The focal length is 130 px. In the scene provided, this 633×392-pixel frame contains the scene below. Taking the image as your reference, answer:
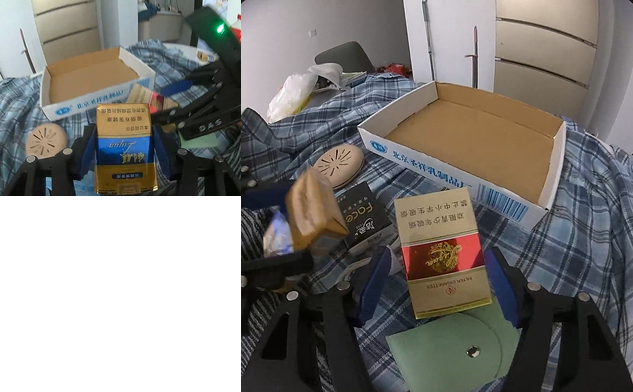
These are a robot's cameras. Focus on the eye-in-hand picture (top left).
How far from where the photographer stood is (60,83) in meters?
0.327

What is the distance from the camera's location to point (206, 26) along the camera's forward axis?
71 mm

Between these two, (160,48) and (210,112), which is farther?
(160,48)

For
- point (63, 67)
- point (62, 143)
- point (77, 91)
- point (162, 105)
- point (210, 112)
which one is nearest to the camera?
point (210, 112)

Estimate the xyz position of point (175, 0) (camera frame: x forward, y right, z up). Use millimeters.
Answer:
(1543, 877, 1574)

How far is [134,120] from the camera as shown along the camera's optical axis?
0.120 meters

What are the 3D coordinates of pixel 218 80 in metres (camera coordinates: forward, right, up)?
(0.116, 0.109, 0.018)

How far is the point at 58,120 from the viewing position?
0.758 ft

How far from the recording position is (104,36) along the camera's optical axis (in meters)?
1.591

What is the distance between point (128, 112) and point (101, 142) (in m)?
0.038

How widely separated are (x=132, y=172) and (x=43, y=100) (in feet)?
0.687

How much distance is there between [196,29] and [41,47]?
1.132m

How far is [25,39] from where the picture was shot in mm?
1099

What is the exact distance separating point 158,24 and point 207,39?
160.1 cm

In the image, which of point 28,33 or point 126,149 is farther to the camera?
point 28,33

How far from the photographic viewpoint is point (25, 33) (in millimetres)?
1054

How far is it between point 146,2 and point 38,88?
193.7 centimetres

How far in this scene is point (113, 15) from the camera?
120.7cm

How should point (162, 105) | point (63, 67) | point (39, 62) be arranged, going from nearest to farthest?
point (162, 105) < point (63, 67) < point (39, 62)

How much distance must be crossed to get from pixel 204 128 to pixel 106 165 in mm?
91

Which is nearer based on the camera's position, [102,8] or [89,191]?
[89,191]

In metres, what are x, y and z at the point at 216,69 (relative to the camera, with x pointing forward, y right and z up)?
(0.137, 0.127, 0.037)

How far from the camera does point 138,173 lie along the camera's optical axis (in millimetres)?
101
